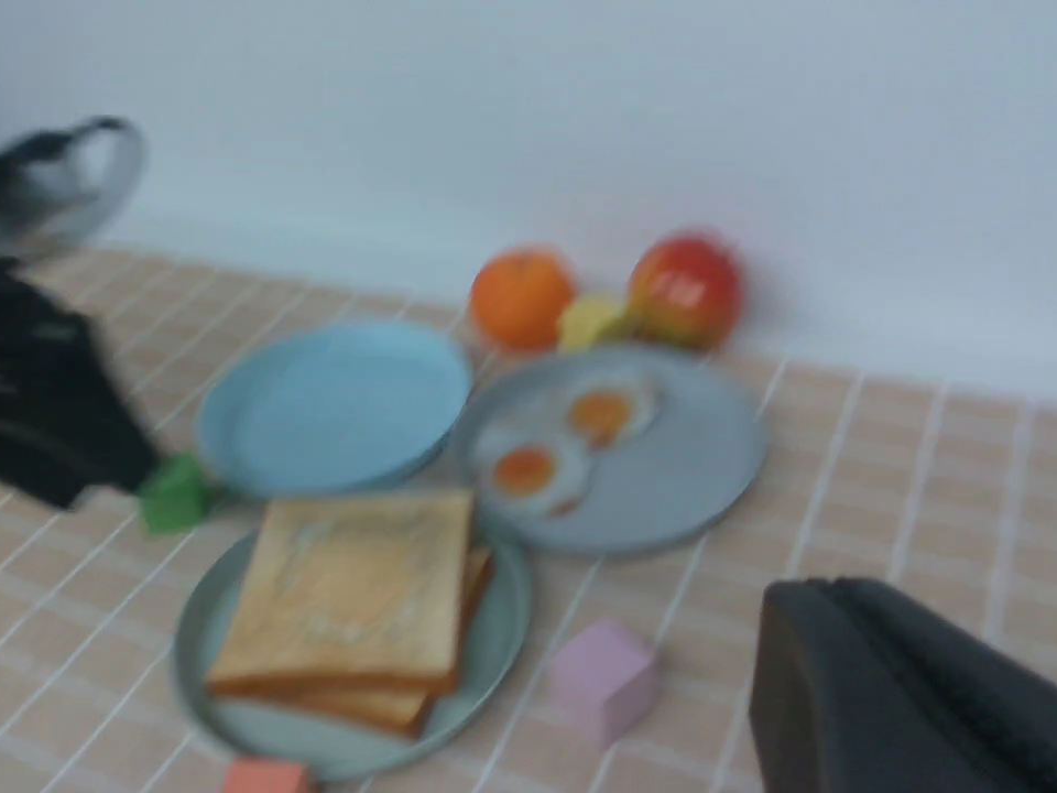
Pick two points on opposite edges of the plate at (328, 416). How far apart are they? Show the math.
Real span ~ 18.7 cm
Edge pixels: (196, 430), (470, 389)
Apparent span = sqrt((470 - 196)**2 + (430 - 389)**2) = 277 px
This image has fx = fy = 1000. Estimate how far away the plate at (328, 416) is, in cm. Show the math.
Distance from the camera = focal length * real span / apparent span = 1000 * 18.7 / 277 = 67.5 cm
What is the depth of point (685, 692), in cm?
47.7
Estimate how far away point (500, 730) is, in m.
0.474
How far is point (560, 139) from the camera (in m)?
0.710
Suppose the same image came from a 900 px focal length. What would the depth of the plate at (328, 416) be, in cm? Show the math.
Distance from the camera = focal length * real span / apparent span = 900 * 18.7 / 277 = 60.8 cm
